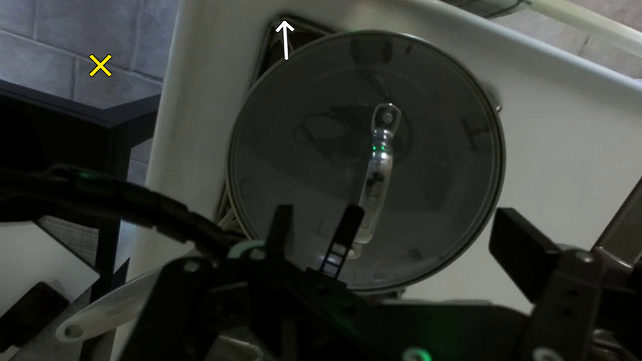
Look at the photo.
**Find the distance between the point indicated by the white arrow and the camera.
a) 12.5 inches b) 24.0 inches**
a

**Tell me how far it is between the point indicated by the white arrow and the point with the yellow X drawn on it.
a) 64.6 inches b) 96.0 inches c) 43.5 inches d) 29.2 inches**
c

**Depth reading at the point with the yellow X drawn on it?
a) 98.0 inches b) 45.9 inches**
b

